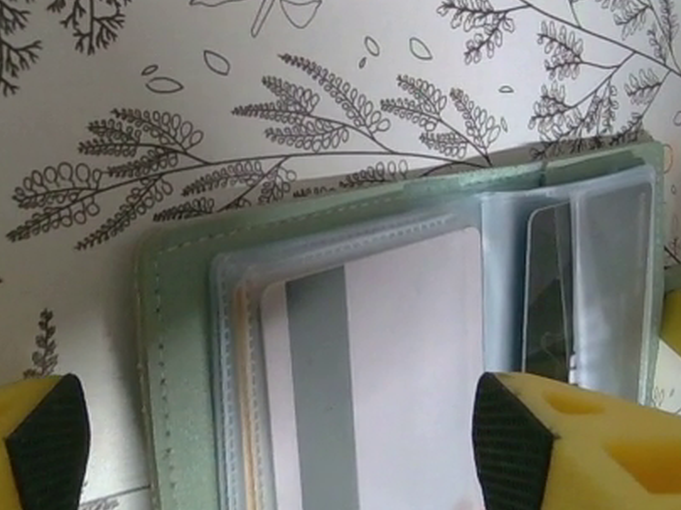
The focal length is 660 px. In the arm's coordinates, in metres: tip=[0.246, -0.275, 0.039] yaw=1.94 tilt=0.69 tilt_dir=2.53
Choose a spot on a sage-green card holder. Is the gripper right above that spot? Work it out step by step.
Sage-green card holder: at (177, 327)
Going straight down, the gripper lands at: (204, 355)
Error right in the picture ≈ -0.004 m
Error up in the picture ≈ 0.005 m
Picture right, in the arm's axes = (cos(yaw), sin(yaw)) = (cos(1.94), sin(1.94)) = (-0.361, 0.933)
Picture up, in the arm's axes = (-sin(yaw), cos(yaw)) = (-0.933, -0.361)
Move = error right · picture right + error up · picture up = -0.004 · (-0.361, 0.933) + 0.005 · (-0.933, -0.361) = (-0.003, -0.006) m
New position = tip + move = (0.246, -0.275) + (-0.003, -0.006) = (0.243, -0.281) m
Length of the move = √((-0.003)² + (-0.006)²) = 0.007 m
Lined up (within 0.02 m)? 0.007 < 0.02, so yes
